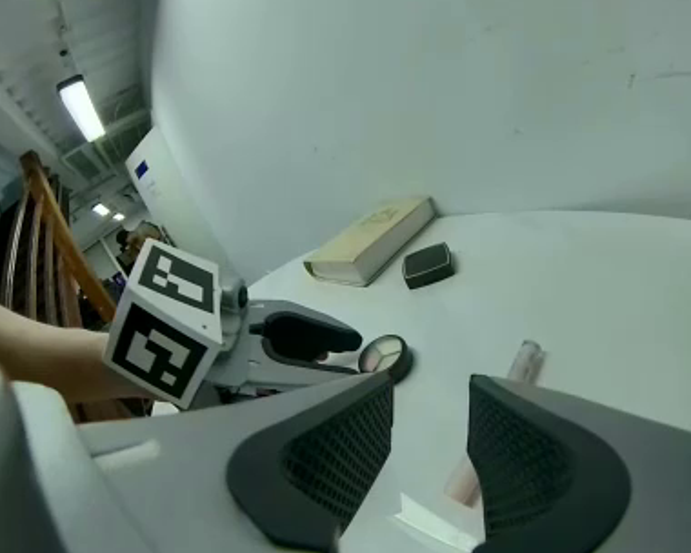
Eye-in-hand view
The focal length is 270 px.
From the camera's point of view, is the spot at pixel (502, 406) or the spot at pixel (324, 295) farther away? The spot at pixel (324, 295) sits farther back.
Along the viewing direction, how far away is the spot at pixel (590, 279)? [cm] It's 19.2 cm away.
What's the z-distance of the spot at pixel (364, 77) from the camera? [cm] Maybe 43.2 cm.
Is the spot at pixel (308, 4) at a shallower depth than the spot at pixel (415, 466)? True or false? false
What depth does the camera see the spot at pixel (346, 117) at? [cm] It's about 53.0 cm away.
